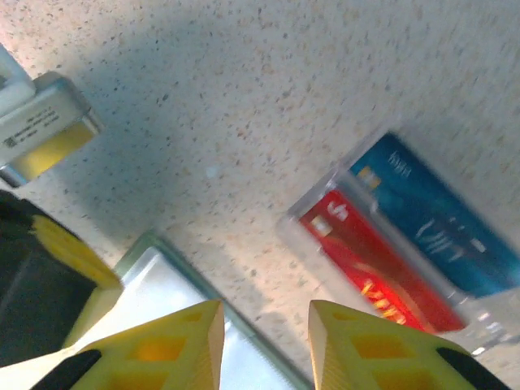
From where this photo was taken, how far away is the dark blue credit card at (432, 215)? 14.1 cm.
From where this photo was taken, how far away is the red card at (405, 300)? 15.5 cm.
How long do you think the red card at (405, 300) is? 8.4 cm.
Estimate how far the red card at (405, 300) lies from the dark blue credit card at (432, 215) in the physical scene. 4.5 cm.
